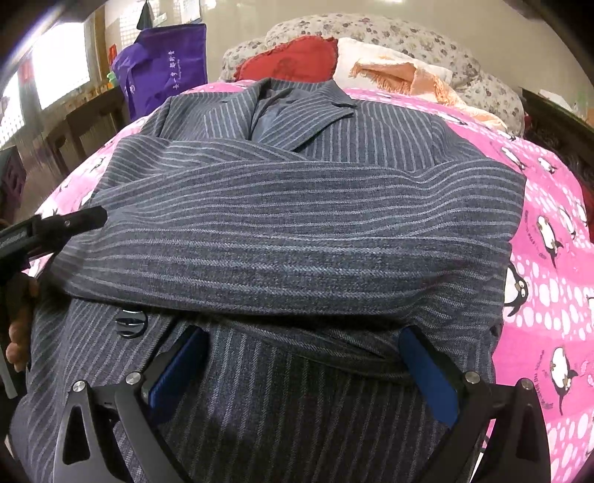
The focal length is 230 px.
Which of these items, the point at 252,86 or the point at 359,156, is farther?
the point at 252,86

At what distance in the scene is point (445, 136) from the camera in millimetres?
156

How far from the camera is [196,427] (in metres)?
0.076

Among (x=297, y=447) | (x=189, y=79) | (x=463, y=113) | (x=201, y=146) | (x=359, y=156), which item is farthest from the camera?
(x=189, y=79)

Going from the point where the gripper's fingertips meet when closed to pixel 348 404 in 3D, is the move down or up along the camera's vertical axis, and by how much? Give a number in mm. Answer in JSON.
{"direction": "down", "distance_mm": 26}

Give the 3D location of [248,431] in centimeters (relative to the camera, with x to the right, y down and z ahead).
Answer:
(-2.2, 7.3, 7.8)

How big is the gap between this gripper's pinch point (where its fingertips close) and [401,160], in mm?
140

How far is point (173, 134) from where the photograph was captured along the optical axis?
0.787 feet

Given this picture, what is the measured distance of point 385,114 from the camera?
0.192 m

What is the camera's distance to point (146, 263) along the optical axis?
99mm

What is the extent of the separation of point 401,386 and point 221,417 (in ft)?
0.273

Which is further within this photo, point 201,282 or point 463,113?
point 463,113

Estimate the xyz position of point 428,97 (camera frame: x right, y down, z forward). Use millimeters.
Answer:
(349, -445, 425)

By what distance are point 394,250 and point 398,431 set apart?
82mm

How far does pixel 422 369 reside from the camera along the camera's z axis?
7.6 cm

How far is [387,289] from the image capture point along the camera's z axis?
8.6cm

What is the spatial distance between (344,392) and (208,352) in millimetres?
66

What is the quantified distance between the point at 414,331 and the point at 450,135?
19.1 centimetres

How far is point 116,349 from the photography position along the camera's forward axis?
0.300 feet

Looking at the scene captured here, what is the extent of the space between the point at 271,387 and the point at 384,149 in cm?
18.3

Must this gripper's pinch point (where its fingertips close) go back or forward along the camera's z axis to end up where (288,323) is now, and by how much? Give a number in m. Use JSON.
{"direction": "back", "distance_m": 0.027}

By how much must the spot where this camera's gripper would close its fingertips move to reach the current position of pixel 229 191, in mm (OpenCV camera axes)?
(-47, -84, 13)

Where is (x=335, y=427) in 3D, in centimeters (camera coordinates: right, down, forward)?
(1.6, 7.2, 8.0)

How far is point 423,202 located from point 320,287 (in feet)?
0.269

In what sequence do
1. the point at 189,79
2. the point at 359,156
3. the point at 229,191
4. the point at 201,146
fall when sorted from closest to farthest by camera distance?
the point at 229,191
the point at 359,156
the point at 201,146
the point at 189,79

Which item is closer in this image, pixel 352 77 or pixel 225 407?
pixel 225 407

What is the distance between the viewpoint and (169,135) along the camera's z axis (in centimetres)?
24.0
